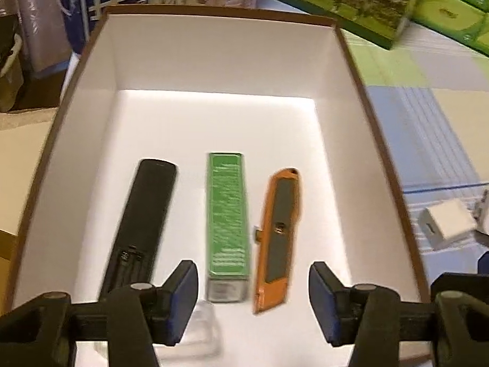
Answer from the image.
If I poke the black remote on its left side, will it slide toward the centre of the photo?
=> yes
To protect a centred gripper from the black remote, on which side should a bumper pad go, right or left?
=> left
